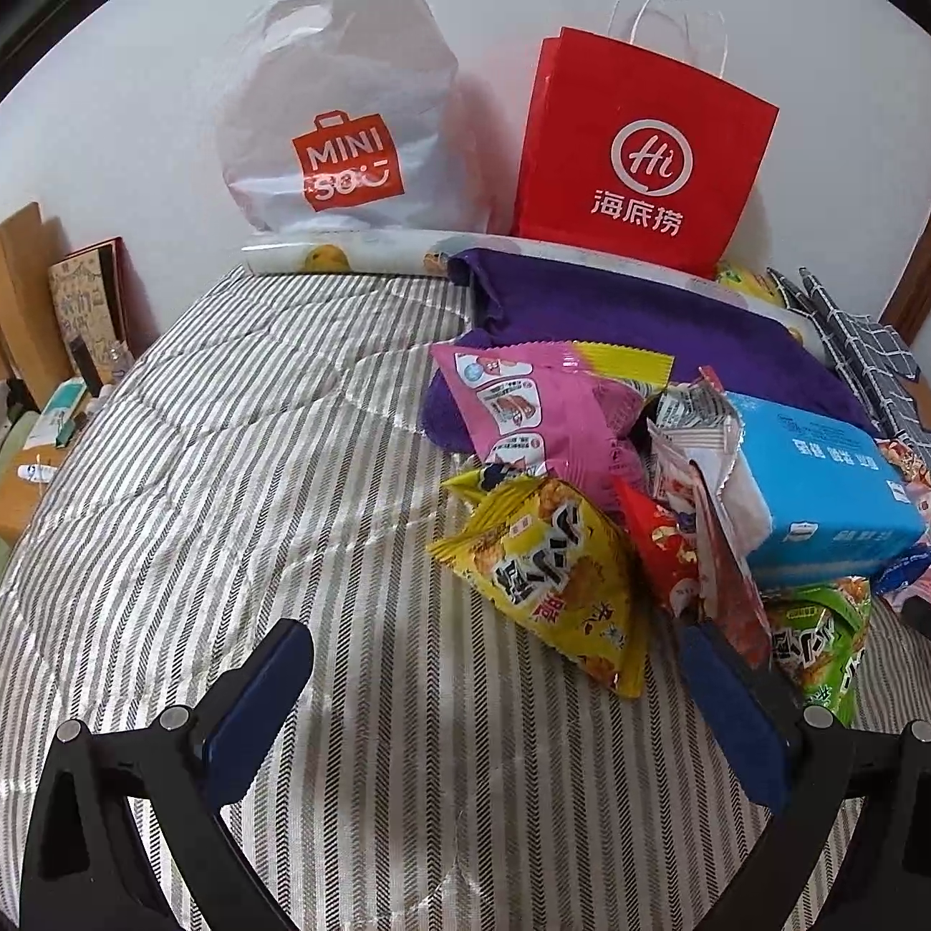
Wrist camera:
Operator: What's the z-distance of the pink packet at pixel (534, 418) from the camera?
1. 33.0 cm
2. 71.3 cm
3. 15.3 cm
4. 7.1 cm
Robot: 3
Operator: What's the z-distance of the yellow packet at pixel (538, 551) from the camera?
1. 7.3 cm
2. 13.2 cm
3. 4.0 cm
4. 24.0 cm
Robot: 2
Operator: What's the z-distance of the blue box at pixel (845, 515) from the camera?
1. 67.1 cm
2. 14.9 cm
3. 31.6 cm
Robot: 2
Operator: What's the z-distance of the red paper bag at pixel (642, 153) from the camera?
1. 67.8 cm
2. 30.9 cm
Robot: 2
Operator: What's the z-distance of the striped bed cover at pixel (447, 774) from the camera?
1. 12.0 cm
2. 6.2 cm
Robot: 1
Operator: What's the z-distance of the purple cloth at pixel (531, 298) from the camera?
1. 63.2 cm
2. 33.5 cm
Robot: 2
